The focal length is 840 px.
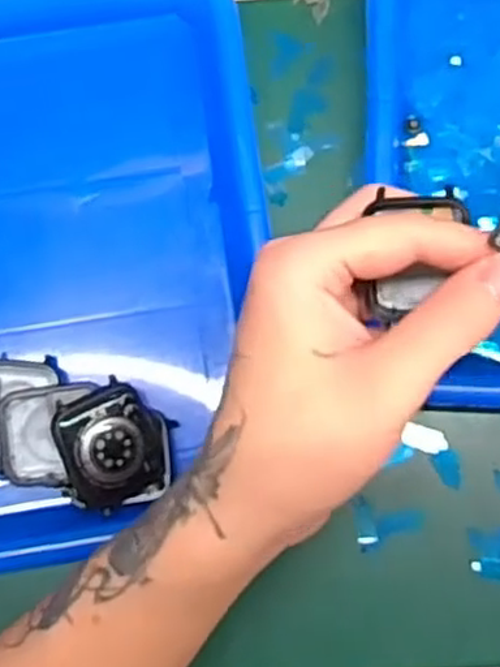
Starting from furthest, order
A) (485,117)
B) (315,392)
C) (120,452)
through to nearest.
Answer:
(485,117)
(120,452)
(315,392)

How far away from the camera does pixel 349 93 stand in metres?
0.38

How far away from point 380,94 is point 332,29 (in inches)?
2.05

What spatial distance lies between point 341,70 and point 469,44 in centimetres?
5.9

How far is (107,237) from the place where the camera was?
37.7 cm

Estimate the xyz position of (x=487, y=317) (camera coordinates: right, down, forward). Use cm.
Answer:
(7.2, -0.5, 25.4)

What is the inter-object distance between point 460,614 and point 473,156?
0.20 metres

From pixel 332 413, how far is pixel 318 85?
189 mm

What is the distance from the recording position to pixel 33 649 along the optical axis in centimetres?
28.7

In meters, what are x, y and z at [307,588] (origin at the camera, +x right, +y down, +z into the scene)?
(0.024, 0.104, 0.355)

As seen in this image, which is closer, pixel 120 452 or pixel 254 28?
pixel 120 452

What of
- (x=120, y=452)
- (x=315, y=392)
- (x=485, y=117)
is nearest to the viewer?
(x=315, y=392)

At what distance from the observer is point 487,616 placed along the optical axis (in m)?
0.36

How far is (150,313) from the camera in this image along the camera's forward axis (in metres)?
0.37

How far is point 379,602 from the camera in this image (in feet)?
1.17

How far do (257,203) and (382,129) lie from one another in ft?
0.20

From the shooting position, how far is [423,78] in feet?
1.23

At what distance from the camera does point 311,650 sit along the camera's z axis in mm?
352

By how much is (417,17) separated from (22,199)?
0.654ft

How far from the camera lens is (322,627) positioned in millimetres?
354

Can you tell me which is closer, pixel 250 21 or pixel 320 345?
pixel 320 345

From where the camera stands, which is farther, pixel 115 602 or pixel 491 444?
pixel 491 444

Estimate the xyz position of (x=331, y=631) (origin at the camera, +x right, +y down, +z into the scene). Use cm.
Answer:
(3.3, 12.1, 35.4)
